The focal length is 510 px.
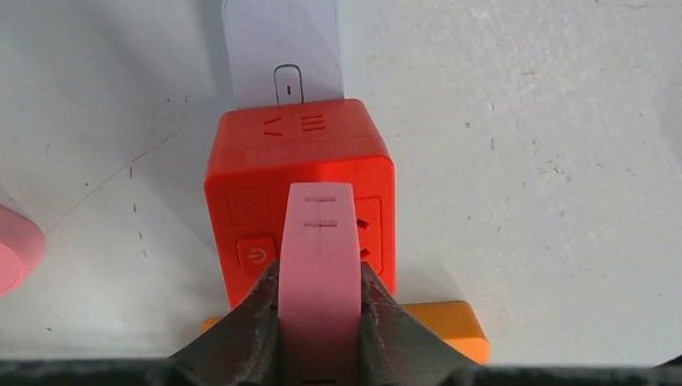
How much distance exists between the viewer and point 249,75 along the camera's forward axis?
197 millimetres

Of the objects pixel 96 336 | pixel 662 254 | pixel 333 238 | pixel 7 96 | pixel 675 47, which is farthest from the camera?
pixel 662 254

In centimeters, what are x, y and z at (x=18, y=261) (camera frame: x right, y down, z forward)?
(-14.3, 3.0, 21.8)

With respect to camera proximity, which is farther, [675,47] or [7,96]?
[675,47]

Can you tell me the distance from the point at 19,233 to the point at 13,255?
0.016 meters

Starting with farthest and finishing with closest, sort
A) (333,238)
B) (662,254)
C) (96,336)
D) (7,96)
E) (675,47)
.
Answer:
(662,254) > (96,336) > (675,47) > (7,96) > (333,238)

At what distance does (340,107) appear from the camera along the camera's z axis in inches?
7.65

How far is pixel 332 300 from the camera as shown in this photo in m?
0.098

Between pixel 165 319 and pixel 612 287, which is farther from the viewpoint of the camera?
pixel 612 287

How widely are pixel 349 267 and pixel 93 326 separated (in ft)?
0.756

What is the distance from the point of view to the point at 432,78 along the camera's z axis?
0.235 m

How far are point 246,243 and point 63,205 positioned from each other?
5.18 inches

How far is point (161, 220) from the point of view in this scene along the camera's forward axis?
251 mm

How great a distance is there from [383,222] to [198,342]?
0.090 metres

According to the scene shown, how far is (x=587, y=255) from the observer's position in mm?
294

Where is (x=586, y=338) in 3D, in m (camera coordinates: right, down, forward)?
(0.159, 0.095, 0.327)

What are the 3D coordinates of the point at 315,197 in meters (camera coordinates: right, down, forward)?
(-0.006, 0.001, 0.123)

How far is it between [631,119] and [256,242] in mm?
205

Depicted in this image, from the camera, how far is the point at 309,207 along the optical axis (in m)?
0.120

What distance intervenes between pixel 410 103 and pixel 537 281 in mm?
140

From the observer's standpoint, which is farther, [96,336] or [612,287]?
[612,287]

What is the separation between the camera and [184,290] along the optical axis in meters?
0.272

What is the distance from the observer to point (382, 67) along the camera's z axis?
229 mm
